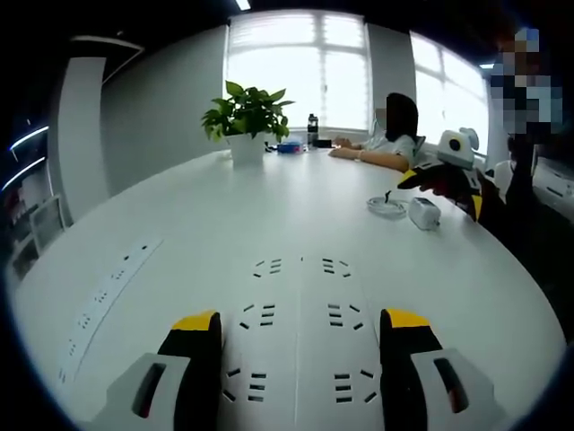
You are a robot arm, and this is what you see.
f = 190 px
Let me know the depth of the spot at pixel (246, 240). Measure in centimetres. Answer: Roughly 23.1 centimetres
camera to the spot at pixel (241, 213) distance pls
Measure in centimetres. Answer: Roughly 30.1 centimetres
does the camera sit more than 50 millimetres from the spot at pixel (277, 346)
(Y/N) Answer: Y
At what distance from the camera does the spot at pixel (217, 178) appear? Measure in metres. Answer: Roughly 0.530 metres
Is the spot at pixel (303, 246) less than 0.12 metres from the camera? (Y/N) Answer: N
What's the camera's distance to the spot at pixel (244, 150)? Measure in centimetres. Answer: Roughly 69.6 centimetres
